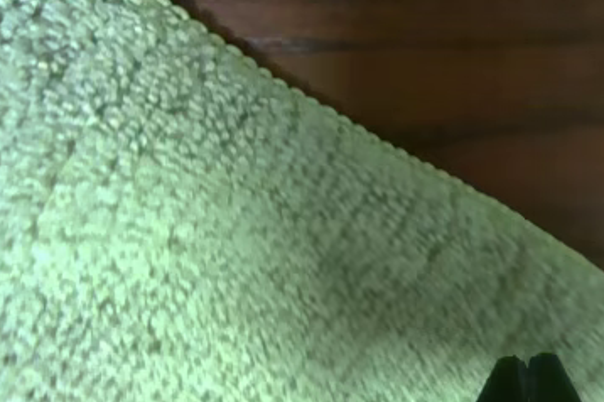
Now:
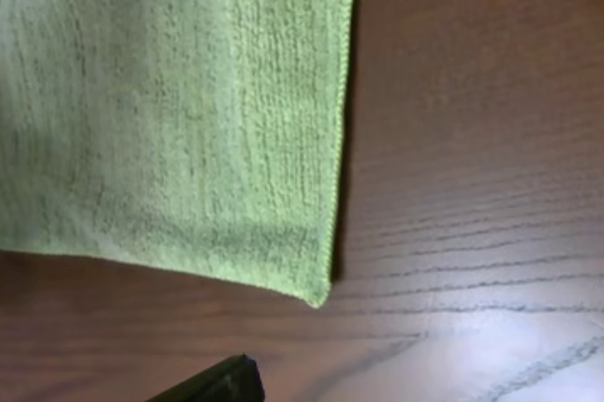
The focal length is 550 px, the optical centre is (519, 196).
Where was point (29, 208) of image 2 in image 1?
out of view
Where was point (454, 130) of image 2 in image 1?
out of view
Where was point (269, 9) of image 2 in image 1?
out of view
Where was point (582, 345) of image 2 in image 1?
out of view
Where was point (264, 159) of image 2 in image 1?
out of view
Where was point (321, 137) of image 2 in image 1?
out of view
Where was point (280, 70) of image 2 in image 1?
out of view
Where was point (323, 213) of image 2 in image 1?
out of view
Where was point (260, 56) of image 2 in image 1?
out of view
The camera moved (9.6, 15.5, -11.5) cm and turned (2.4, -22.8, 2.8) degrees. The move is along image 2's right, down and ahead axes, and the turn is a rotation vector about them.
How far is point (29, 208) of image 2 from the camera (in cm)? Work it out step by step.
Match in image 1: out of view, so can't triangulate
Depth by eye ~ 28.5 cm
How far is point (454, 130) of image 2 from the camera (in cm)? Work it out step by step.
Match in image 1: out of view, so can't triangulate
Depth by eye ~ 22.8 cm
